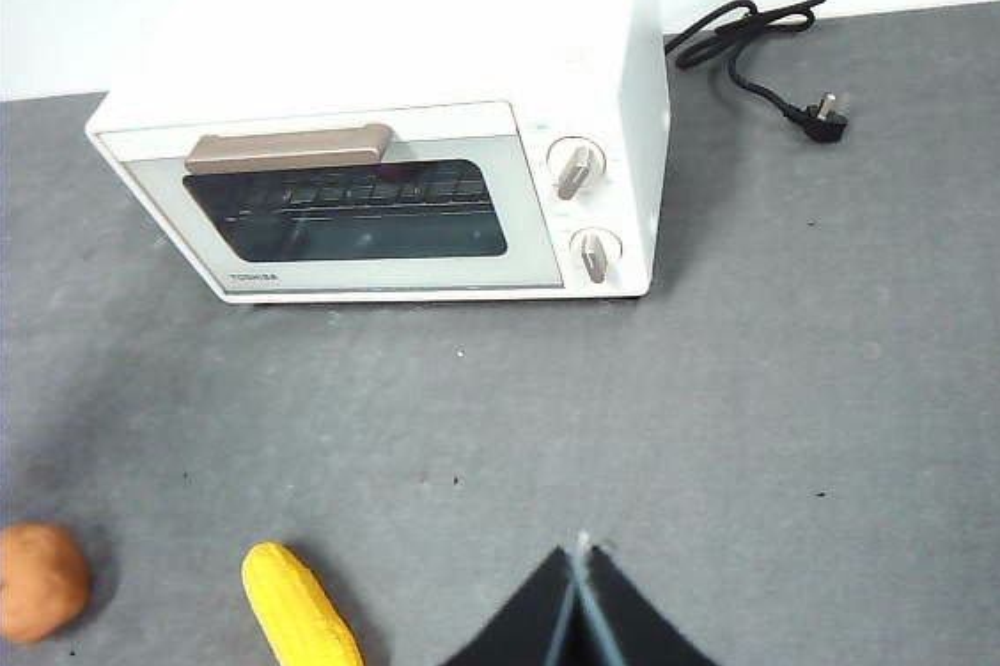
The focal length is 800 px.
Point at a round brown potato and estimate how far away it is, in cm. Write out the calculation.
Location: (43, 564)
Edge pixels: (44, 525), (44, 636)
Apparent size = 636 − 525 = 111 px
Real size ≈ 7.5 cm
Depth = focal length × real size / apparent size = 800 × 7.5 / 111 = 54.1 cm
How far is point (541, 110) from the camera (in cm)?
47.0
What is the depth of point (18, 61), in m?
0.937
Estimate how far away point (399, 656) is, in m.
0.498
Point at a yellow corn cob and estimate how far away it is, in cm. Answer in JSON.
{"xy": [311, 640], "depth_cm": 47.3}
